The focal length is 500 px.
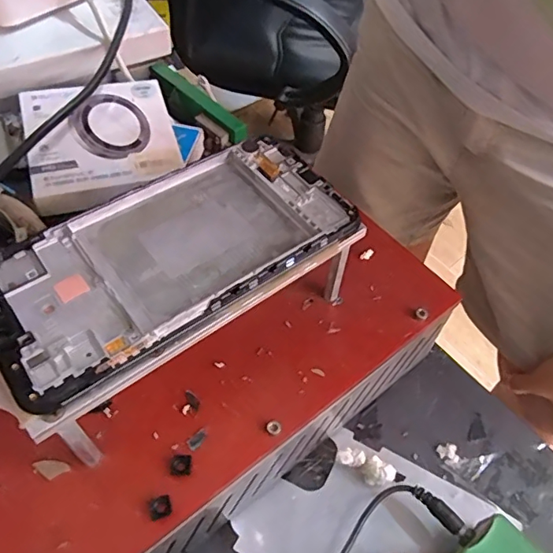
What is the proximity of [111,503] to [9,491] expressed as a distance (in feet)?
0.140

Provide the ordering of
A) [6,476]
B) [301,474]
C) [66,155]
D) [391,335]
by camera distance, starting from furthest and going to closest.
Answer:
[66,155]
[301,474]
[391,335]
[6,476]

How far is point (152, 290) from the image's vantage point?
20.3cm

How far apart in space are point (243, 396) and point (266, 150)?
122 mm

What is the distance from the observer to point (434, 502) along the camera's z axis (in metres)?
0.267

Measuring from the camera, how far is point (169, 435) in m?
0.226

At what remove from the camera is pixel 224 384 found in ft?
0.796

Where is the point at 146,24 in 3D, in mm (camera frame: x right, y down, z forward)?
(-110, -213, 428)

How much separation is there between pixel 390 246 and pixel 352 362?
0.250ft

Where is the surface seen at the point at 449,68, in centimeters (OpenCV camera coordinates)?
(16.0, -19.2, 46.7)

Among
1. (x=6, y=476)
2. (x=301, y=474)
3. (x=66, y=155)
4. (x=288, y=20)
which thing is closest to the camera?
(x=6, y=476)

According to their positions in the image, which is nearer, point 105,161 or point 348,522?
point 348,522

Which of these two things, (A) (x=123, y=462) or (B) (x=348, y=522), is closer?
(A) (x=123, y=462)

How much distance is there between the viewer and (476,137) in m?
0.473

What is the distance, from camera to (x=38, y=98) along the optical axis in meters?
0.381

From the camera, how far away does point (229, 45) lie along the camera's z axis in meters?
1.083

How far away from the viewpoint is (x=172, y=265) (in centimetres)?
21.1

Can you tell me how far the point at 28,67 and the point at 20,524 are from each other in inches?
13.35

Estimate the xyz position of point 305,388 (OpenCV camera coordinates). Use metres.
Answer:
(0.014, 0.054, 0.243)

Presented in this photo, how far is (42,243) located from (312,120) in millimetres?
1264

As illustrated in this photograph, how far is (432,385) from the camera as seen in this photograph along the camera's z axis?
1.095 ft

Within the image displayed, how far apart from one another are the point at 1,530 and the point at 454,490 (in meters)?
0.232

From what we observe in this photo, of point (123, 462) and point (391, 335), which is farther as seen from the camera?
point (391, 335)
